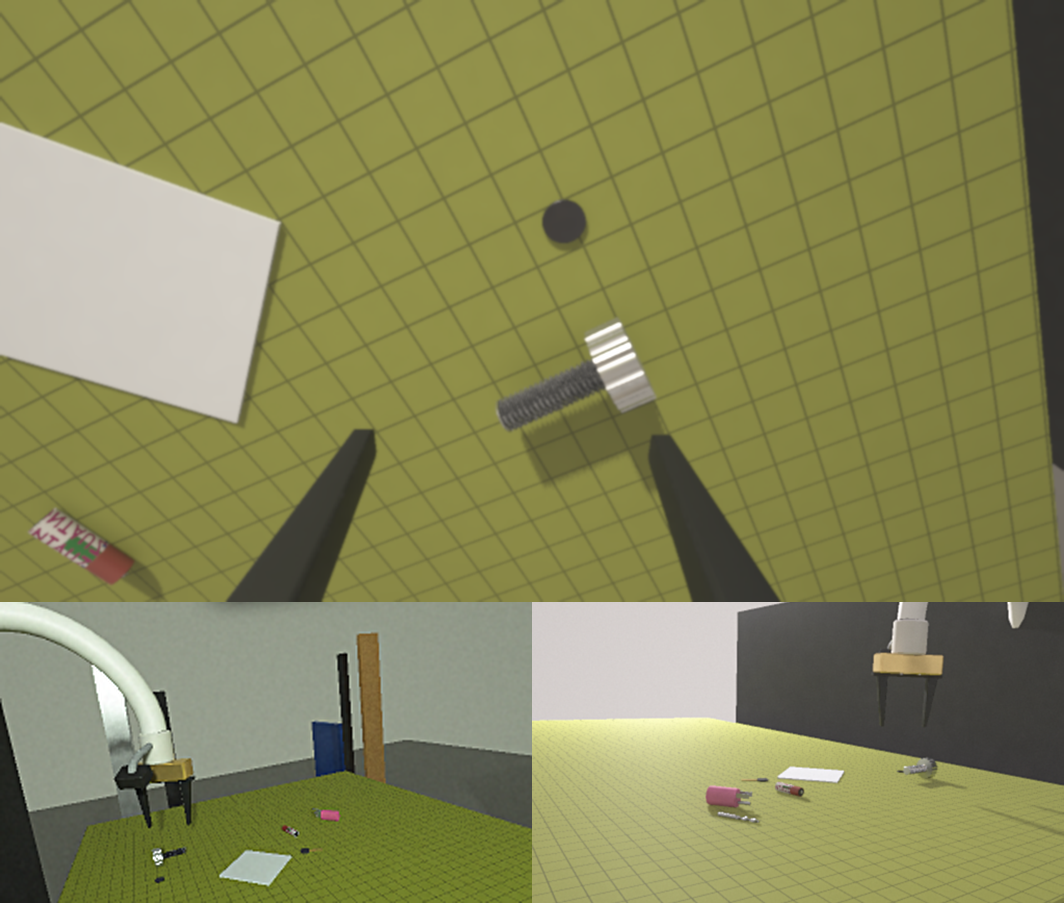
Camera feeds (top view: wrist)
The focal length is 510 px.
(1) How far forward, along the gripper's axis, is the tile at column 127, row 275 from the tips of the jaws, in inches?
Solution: Close to 3.7 inches.
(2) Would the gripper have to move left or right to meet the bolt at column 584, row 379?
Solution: Right, judging by the image.
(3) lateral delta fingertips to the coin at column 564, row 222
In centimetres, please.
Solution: Something like 2.0 centimetres right.
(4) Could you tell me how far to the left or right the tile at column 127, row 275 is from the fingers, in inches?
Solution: Roughly 6.6 inches left.
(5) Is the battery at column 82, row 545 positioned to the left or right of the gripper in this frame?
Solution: Left for the battery at column 82, row 545.
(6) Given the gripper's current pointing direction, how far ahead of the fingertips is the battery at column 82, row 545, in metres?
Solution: About 0.081 metres along the axis.
